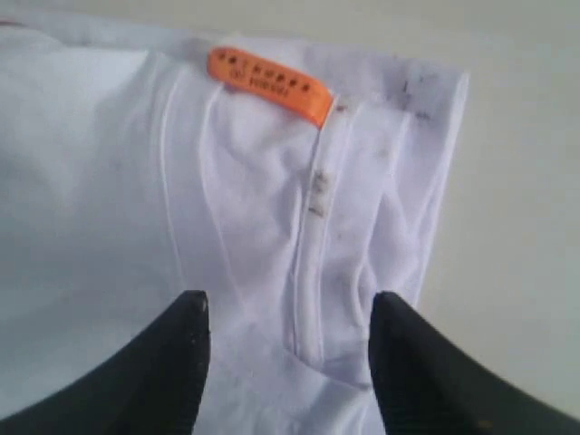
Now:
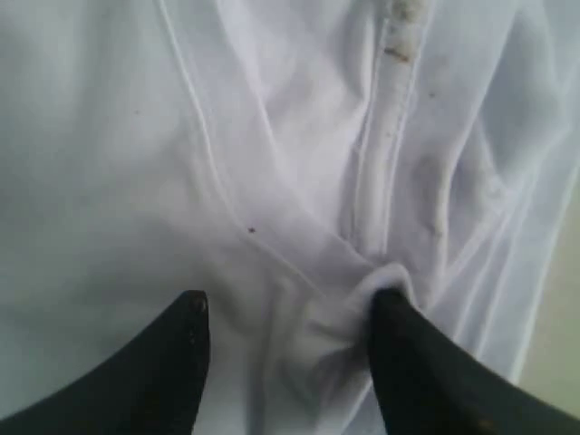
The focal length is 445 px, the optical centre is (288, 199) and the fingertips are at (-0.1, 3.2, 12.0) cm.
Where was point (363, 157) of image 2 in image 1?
[296, 280]
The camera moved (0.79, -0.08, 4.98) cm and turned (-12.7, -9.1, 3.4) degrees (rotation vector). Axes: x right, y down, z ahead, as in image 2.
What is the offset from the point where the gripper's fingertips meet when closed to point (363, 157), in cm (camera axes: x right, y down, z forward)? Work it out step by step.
Match in image 1: (296, 280)
Lens distortion: too large to triangulate
Depth by eye ≈ 11.4 cm
Right of the camera = (x − centre x) × depth / focal length = (363 − 288) × 11.4 / 445 = 1.9 cm
Down from the camera = (y − centre y) × depth / focal length = (157 − 199) × 11.4 / 445 = -1.1 cm
From the fingertips = (right, down, depth) − fingertips = (1.9, -1.1, 11.4) − (-0.1, 3.2, 12.0) = (2.0, -4.3, -0.6) cm
Between the fingers? no
